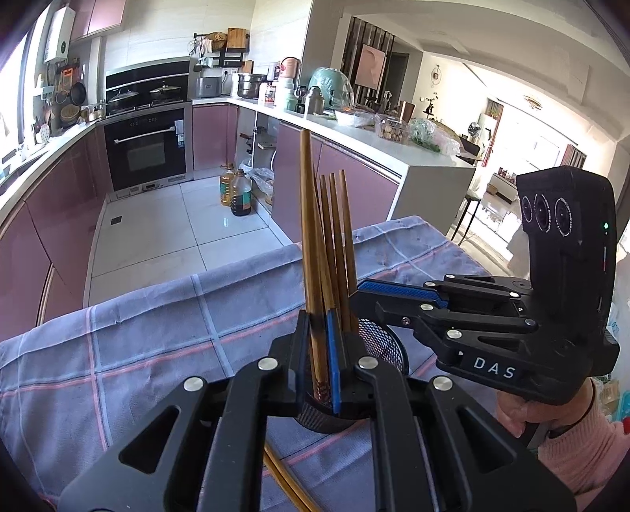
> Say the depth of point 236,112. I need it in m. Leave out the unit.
1.67
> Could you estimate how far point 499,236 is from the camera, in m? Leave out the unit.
2.91
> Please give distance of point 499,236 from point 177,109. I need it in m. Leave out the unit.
4.27
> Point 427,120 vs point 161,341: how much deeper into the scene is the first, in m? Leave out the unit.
0.66
